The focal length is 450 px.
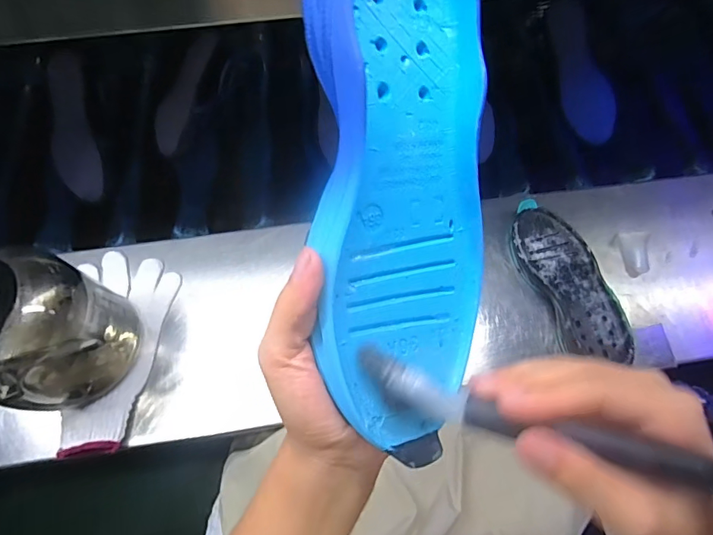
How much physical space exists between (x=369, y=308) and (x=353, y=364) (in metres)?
0.03

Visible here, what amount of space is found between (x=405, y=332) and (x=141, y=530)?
3.773ft

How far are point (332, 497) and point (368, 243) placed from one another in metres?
0.12

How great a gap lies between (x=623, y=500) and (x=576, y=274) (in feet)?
1.28

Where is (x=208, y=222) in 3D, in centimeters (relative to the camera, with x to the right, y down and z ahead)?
(-20.8, -6.6, 64.2)

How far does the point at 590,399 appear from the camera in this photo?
0.593ft

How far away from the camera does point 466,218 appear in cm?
23.2

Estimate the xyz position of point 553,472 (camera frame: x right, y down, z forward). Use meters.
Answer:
(0.079, 0.081, 0.184)

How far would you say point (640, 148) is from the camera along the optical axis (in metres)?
0.64

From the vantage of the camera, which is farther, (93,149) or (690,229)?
(93,149)

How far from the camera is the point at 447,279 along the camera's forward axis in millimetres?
239

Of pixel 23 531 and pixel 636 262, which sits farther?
pixel 23 531

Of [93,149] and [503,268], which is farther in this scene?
[93,149]

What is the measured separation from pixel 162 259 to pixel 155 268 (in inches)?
0.54

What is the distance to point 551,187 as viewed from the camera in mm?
657

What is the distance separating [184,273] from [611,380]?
494 millimetres

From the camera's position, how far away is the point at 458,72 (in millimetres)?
212

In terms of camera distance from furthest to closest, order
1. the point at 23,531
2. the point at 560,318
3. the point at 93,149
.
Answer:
the point at 23,531 → the point at 93,149 → the point at 560,318

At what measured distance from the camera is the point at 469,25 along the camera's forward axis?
0.20m

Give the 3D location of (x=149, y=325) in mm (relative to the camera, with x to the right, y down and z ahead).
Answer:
(-237, 63, 541)

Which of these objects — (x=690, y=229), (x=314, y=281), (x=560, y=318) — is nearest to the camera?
(x=314, y=281)

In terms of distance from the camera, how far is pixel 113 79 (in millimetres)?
704

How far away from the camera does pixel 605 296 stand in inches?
19.76
